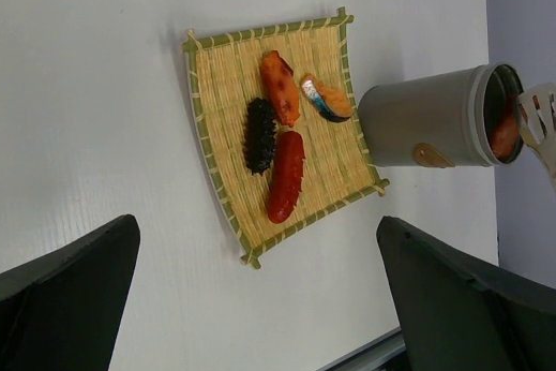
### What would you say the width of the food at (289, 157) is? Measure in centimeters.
2.9

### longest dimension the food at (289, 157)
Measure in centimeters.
9.3

